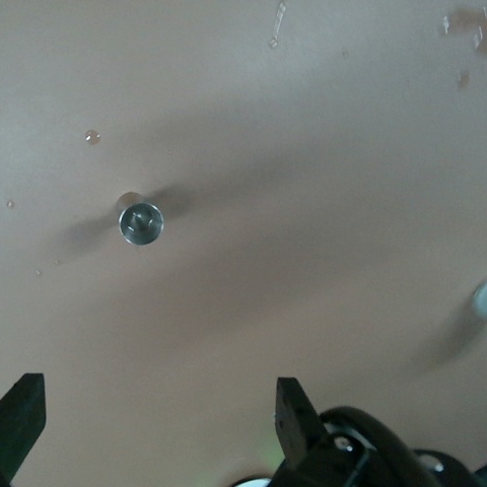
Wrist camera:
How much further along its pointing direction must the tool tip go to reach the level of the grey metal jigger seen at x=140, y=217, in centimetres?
27.0
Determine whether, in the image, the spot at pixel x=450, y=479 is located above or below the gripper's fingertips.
Below
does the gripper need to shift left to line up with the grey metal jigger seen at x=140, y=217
Yes
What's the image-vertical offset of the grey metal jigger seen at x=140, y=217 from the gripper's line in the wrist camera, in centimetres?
up: 7.2
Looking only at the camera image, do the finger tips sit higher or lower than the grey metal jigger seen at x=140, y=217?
Lower
